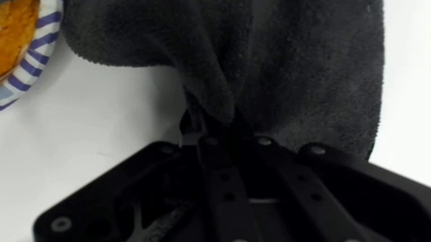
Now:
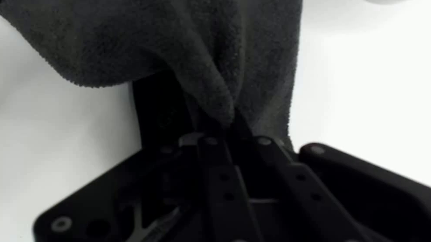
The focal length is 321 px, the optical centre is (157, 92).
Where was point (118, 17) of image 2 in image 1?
moved
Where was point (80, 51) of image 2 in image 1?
moved
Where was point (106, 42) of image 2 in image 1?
moved
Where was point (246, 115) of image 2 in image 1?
moved
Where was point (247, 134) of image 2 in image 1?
on the gripper
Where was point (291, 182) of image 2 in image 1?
on the gripper
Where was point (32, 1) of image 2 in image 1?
out of view
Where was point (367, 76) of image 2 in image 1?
out of view
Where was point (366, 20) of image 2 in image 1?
out of view
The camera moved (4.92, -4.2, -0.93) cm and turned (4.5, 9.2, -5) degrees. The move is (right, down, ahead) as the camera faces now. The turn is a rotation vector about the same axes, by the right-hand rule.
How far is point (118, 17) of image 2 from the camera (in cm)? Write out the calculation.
Same point in image 1: it moved, so can't triangulate
Estimated depth ≈ 14.5 cm
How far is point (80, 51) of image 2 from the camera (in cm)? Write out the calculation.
Same point in image 1: it moved, so can't triangulate
Estimated depth ≈ 14.8 cm
